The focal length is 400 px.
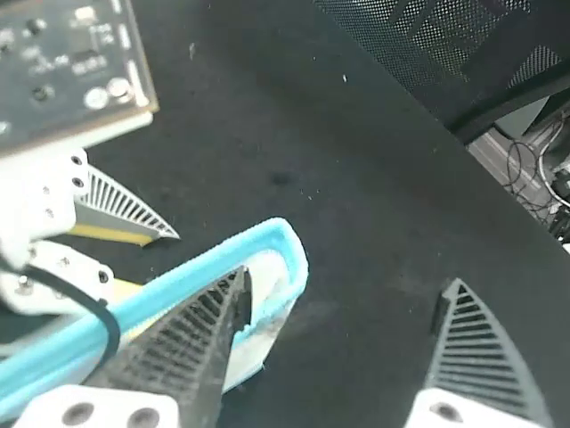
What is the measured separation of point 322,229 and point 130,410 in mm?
315

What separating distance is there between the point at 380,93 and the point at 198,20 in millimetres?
216

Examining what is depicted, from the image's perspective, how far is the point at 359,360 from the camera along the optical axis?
0.342 metres

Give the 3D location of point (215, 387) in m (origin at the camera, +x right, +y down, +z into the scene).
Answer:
(-0.016, 0.043, 0.098)

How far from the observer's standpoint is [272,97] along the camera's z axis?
0.423 m

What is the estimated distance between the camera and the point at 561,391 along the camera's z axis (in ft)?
1.209

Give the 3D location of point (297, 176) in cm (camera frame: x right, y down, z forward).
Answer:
(1.7, -3.3, 39.5)

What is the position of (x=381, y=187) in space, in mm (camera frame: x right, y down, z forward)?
(103, -22, 410)

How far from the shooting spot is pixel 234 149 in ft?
1.282

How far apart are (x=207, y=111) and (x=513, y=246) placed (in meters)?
0.340

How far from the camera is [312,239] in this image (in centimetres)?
37.3

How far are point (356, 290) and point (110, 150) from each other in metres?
0.254

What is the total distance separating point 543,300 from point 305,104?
1.014 feet

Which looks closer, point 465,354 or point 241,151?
point 465,354

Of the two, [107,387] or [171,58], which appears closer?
[107,387]

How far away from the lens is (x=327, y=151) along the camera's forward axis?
41.3 centimetres

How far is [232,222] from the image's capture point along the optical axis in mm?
363

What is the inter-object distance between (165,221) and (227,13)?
255 mm

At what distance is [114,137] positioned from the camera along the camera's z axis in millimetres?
369

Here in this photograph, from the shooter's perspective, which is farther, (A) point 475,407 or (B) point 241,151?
(B) point 241,151

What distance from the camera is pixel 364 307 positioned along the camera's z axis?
360 millimetres
